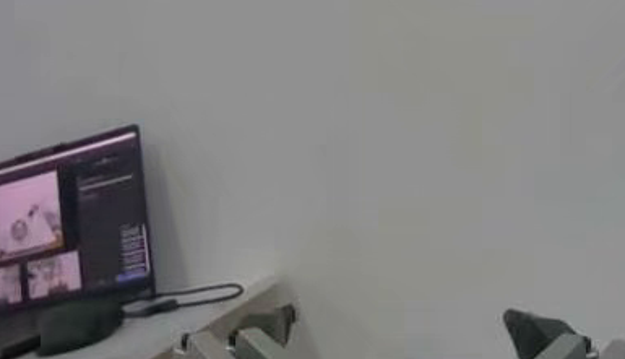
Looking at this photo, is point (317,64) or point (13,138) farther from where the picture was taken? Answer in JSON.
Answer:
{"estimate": "point (13,138)"}
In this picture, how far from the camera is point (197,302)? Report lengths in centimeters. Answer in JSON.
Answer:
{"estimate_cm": 64.1}
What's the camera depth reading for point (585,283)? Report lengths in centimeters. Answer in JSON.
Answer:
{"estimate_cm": 65.0}
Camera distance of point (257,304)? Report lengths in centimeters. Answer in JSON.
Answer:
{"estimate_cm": 81.7}
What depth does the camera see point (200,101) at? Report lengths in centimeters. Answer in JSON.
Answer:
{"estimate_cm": 84.5}
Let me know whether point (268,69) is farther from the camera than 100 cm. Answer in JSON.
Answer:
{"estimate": false}
